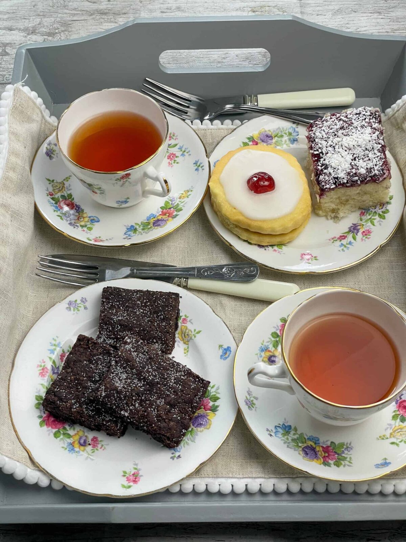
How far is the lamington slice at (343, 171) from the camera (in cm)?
35.1
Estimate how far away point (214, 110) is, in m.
0.41
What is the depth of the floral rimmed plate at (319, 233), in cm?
35.0
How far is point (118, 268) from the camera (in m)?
0.34
